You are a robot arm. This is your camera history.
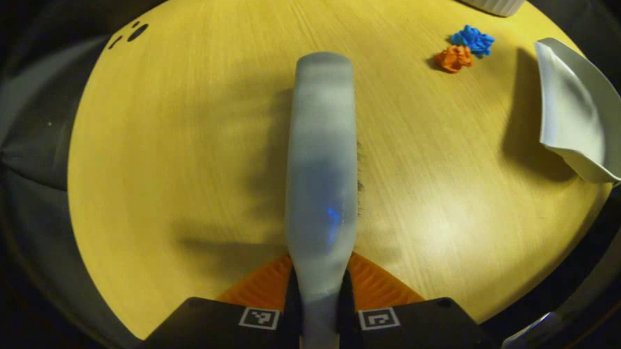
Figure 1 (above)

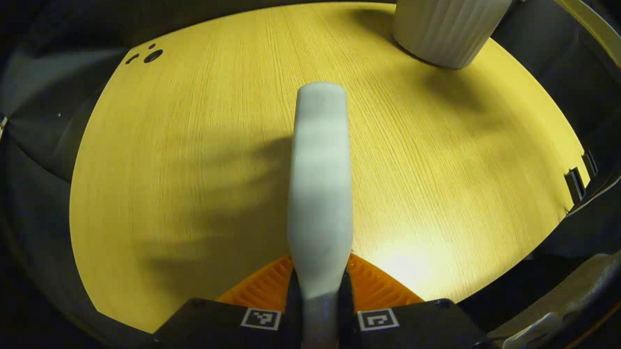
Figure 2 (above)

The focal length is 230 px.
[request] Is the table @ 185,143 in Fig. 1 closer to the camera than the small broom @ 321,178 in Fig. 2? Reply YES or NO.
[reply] NO.
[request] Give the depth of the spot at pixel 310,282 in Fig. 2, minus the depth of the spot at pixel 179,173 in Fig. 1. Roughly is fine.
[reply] -9 centimeters.
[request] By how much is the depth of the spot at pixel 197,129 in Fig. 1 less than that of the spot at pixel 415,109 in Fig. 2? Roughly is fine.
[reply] 7 centimeters.
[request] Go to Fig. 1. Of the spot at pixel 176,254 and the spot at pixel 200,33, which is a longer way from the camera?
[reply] The spot at pixel 200,33.
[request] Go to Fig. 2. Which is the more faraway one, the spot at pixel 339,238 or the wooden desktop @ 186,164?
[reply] The wooden desktop @ 186,164.
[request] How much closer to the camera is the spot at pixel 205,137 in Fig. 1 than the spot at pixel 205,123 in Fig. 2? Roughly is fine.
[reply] 7 centimeters.
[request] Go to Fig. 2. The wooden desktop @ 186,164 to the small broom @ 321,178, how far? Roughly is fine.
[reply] 20 centimeters.
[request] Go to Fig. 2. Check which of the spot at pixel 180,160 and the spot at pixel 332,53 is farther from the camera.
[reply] The spot at pixel 332,53.
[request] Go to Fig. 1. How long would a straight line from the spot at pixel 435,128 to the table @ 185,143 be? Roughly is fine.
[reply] 24 centimeters.
